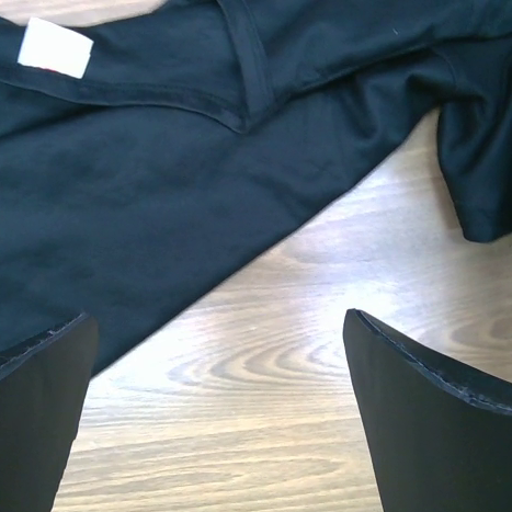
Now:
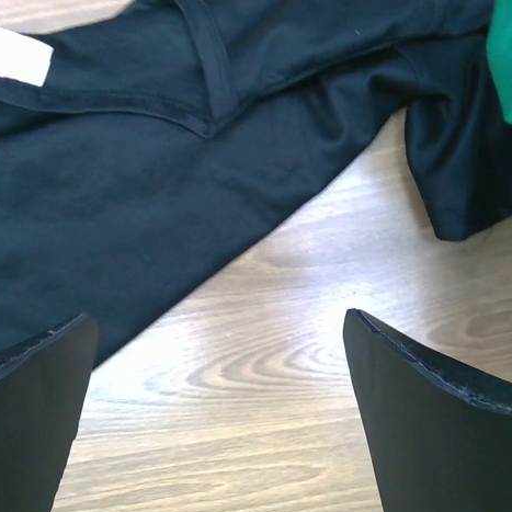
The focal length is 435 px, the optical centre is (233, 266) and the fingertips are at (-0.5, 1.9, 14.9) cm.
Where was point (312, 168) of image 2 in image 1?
[344, 166]
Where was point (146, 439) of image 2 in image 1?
[168, 427]
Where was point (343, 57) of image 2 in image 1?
[381, 56]
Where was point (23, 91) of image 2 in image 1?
[63, 83]
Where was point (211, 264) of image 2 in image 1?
[239, 258]
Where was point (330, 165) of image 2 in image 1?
[362, 163]
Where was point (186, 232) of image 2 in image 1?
[217, 226]
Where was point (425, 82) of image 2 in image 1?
[463, 83]
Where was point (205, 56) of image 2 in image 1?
[242, 52]
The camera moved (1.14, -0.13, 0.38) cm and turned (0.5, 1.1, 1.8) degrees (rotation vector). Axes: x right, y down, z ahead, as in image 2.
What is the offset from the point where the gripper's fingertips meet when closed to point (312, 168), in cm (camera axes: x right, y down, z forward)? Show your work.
In image 1: (344, 166)
Lens distortion: small
Without the rotation = (344, 166) rotated by (-0.5, -1.1, -1.8) degrees = (332, 167)
Shift in x = 332 − 312 = 20 px
Pixels from centre = 332 − 233 = 99 px
Depth = (focal length × move right − pixels from centre × move ahead) ÷ shift = (435 × 1.14 − 99 × 0.38) ÷ 20 = (495.9 − 37.62) ÷ 20 = 458.28 ÷ 20 = 22.9 cm
Right of the camera = (x − centre x) × depth ÷ focal length = (312 − 233) × 22.9 ÷ 435 = 4.2 cm
Down from the camera = (y − centre y) × depth ÷ focal length = (168 − 266) × 22.9 ÷ 435 = -5.2 cm
From the fingertips = (right, down, depth) − fingertips = (4.2, -5.2, 22.9) − (-0.5, 1.9, 14.9) = (4.7, -7.1, 8.0) cm
Would closing now pinch that exact spot? no
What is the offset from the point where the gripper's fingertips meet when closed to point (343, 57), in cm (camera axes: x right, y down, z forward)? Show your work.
In image 1: (381, 56)
Lens distortion: small
Without the rotation = (381, 56) rotated by (-0.5, -1.1, -1.8) degrees = (365, 58)
Shift in x = 365 − 343 = 22 px
Pixels from centre = 365 − 233 = 132 px
Depth = (focal length × move right − pixels from centre × move ahead) ÷ shift = (435 × 1.14 − 132 × 0.38) ÷ 22 = (495.9 − 50.16) ÷ 22 = 445.74 ÷ 22 = 20.3 cm
Right of the camera = (x − centre x) × depth ÷ focal length = (343 − 233) × 20.3 ÷ 435 = 5.1 cm
Down from the camera = (y − centre y) × depth ÷ focal length = (57 − 266) × 20.3 ÷ 435 = -9.8 cm
From the fingertips = (right, down, depth) − fingertips = (5.1, -9.8, 20.3) − (-0.5, 1.9, 14.9) = (5.6, -11.7, 5.4) cm
Would closing now pinch that exact spot? no
